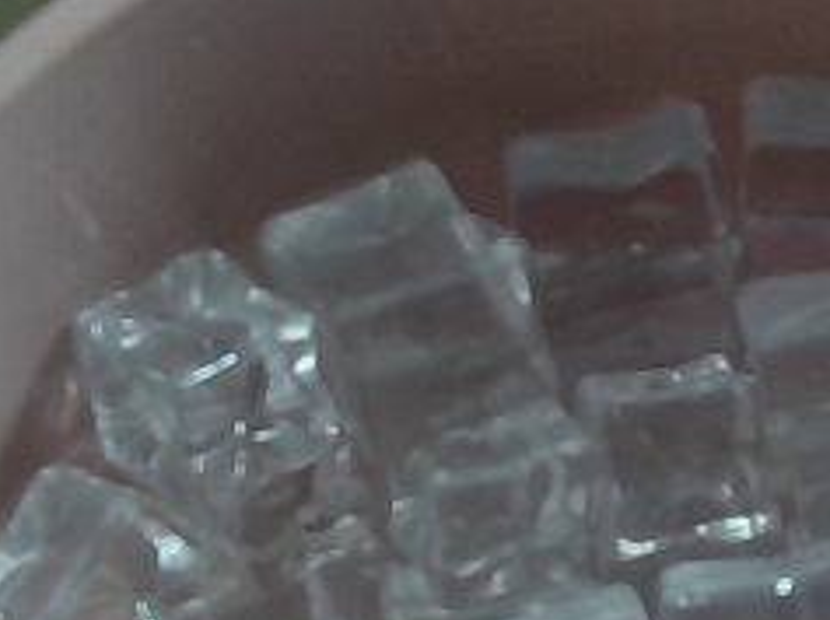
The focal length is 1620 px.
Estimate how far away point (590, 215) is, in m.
0.175
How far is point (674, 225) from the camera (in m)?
0.175
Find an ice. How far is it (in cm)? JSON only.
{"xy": [85, 576], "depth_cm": 16.6}
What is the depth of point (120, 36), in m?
0.125
